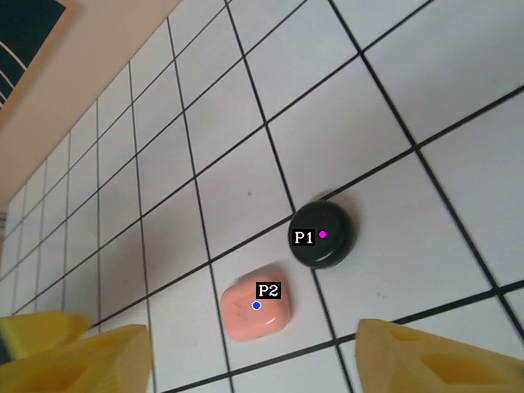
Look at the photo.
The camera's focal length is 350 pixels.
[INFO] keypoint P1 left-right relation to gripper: Right.
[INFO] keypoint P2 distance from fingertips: 168 mm.
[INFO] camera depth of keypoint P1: 237 mm.
